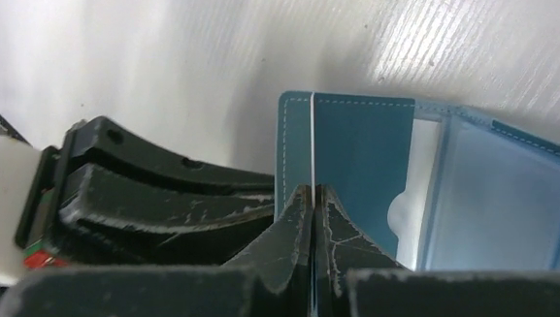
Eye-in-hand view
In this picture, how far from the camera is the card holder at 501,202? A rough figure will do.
16 centimetres
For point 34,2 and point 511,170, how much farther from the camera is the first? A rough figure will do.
19 centimetres
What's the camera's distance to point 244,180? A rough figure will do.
18 centimetres
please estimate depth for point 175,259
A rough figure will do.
17 centimetres
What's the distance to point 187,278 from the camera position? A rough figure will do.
3 centimetres
